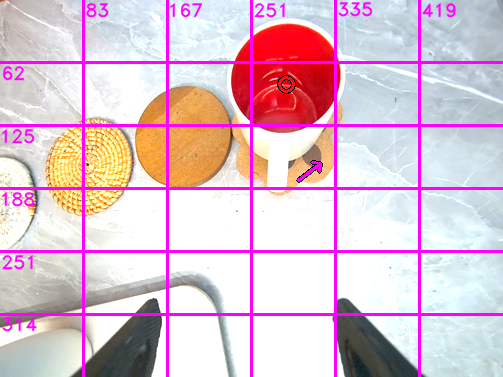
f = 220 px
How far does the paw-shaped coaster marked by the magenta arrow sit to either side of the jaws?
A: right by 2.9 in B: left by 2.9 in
A
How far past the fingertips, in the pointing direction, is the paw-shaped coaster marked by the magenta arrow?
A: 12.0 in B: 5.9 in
B
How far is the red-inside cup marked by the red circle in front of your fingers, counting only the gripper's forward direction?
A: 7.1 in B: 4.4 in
A
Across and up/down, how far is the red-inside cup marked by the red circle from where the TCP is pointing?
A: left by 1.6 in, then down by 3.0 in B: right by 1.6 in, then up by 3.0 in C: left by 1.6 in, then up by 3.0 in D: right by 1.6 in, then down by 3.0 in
B
